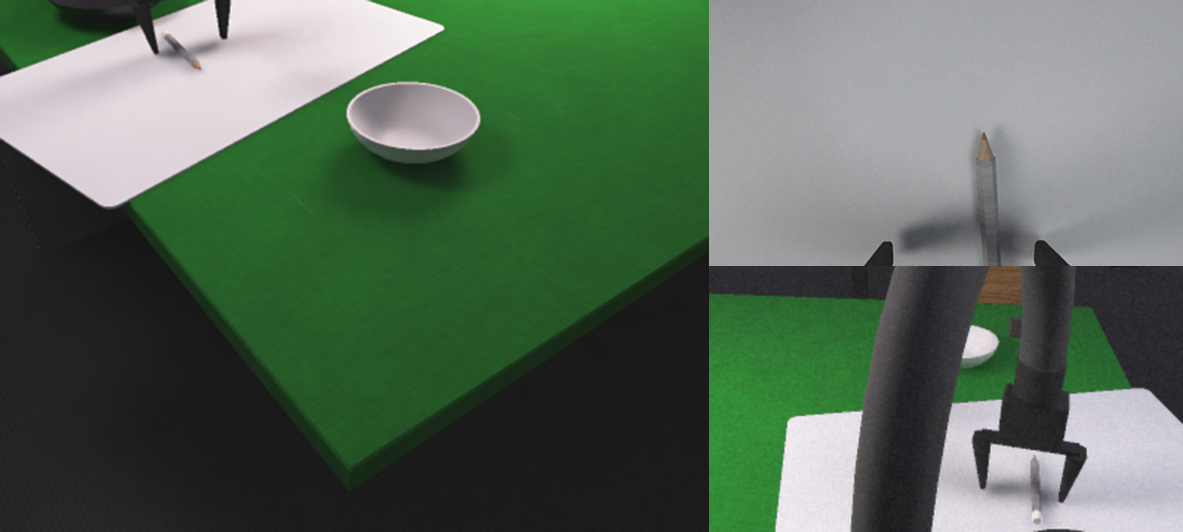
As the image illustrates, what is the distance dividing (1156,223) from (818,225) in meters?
0.205

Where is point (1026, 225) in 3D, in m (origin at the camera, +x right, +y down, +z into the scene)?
(0.049, 0.057, 0.168)

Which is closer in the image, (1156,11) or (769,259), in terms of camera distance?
(1156,11)

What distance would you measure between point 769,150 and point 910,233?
0.315 feet

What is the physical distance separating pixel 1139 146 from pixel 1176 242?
7.0 centimetres

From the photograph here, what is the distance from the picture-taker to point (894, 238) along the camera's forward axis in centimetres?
17.3

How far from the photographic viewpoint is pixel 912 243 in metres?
0.173

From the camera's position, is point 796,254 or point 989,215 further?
point 796,254

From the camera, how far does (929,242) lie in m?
0.173

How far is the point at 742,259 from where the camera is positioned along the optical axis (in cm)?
18.0

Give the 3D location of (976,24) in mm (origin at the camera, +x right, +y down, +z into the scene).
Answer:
(15, -54, 138)

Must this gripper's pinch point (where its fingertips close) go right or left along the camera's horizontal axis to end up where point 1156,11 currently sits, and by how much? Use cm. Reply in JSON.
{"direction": "right", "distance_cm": 9.1}

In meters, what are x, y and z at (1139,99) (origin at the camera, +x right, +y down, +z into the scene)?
(0.102, -0.017, 0.146)

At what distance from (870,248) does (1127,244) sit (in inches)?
6.30

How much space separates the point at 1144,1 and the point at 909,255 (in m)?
0.190

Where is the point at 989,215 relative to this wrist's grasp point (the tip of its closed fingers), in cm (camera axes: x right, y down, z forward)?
(1.4, -2.6, -1.3)

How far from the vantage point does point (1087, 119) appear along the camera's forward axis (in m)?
0.150

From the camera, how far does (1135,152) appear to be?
154 millimetres

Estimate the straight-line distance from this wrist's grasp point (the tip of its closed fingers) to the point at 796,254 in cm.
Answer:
10.8

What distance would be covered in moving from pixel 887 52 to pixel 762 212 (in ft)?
0.414

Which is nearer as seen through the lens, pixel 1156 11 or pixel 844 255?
pixel 1156 11

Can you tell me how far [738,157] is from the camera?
0.528ft

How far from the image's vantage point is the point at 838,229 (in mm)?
172

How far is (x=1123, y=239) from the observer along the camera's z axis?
169 mm
